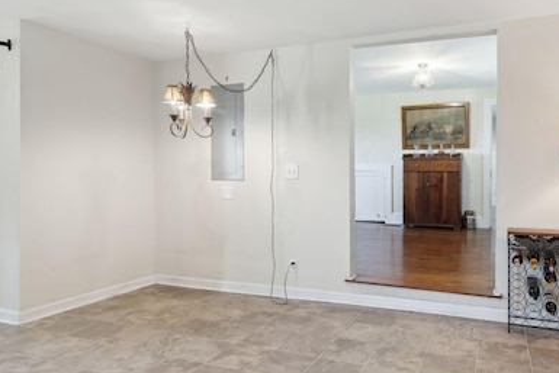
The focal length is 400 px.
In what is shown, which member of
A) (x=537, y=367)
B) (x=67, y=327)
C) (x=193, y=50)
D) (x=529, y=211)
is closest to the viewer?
(x=537, y=367)

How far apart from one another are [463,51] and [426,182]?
266 centimetres

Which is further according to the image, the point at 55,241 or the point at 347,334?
the point at 55,241

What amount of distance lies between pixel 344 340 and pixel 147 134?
3.08m

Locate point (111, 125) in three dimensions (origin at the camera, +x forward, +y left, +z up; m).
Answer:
(4.28, 1.60, 0.60)

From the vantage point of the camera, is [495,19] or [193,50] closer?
[495,19]

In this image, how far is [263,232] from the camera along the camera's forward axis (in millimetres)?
4079

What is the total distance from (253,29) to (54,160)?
2.05 metres

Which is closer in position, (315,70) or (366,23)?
(366,23)

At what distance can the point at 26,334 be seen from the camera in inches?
134

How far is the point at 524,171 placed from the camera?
9.46 ft

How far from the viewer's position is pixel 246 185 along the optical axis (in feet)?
13.7

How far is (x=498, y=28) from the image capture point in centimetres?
296

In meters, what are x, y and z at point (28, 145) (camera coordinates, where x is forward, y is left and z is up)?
(3.64, 1.98, 0.33)

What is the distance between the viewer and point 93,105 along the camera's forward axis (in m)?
4.12

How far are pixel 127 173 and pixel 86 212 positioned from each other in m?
0.57

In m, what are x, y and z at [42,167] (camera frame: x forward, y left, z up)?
(3.75, 1.93, 0.16)

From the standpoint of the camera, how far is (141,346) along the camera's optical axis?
304cm

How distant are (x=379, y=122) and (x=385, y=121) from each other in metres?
0.11

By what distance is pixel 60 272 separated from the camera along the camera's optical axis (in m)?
3.89

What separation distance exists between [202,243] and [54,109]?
70.7 inches

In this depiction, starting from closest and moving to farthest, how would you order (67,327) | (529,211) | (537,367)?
(537,367) < (529,211) < (67,327)

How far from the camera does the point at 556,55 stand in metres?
2.75
